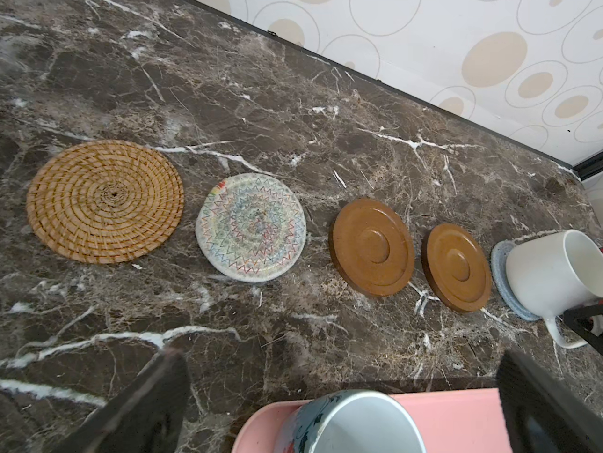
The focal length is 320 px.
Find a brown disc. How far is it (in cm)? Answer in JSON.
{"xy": [371, 244], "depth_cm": 36.7}
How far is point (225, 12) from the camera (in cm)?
45.3
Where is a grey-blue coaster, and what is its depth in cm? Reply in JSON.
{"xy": [499, 254], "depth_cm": 46.5}
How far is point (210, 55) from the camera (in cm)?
38.2
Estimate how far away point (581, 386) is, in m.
0.437
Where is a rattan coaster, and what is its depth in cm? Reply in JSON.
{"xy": [106, 191], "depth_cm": 26.4}
